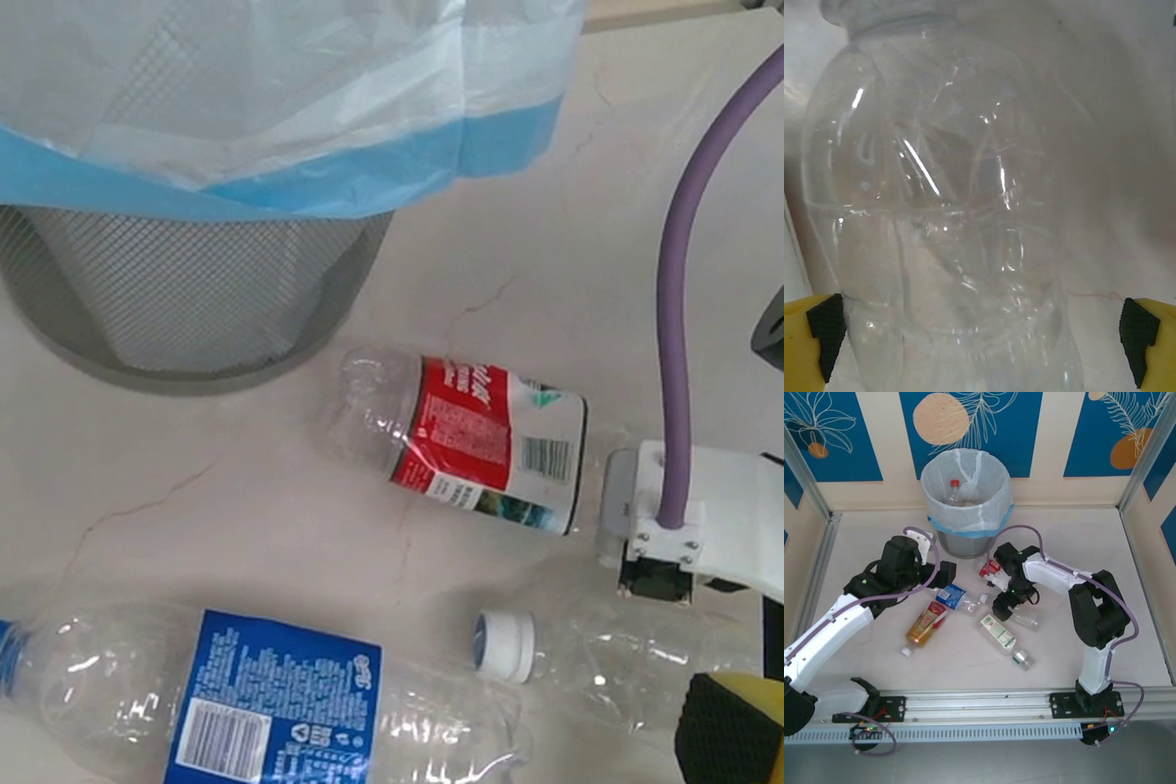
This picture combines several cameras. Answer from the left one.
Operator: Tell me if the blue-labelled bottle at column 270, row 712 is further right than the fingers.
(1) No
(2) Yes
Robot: (1)
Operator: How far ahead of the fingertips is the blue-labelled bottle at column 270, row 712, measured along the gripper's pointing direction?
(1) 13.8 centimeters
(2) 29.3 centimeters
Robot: (1)
